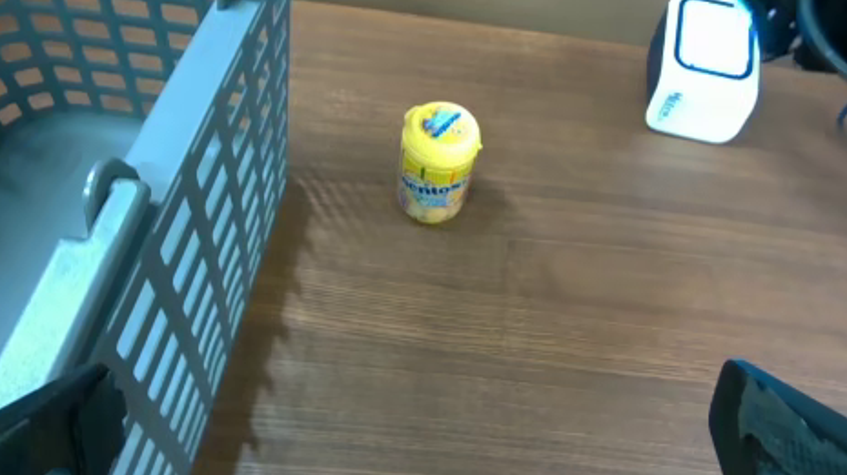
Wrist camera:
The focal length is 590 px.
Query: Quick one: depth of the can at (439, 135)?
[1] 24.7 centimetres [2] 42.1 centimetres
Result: [2] 42.1 centimetres
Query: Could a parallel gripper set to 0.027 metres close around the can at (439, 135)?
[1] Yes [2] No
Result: [2] No
